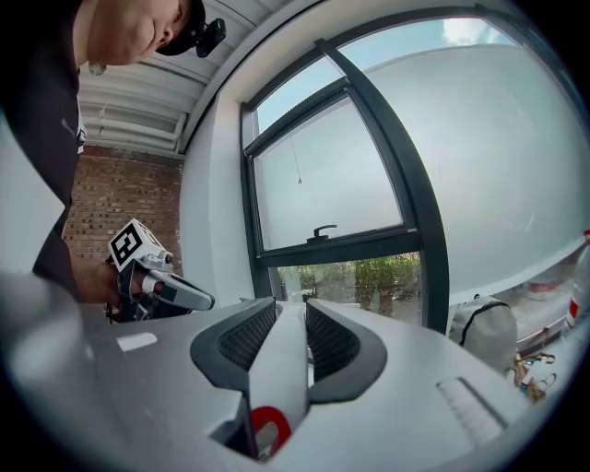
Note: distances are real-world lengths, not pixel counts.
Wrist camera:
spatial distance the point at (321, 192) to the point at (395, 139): 16.6 inches
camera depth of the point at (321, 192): 28.1 inches
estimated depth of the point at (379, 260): 22.0 inches
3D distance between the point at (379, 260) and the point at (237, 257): 30.8 inches
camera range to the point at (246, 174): 38.2 inches
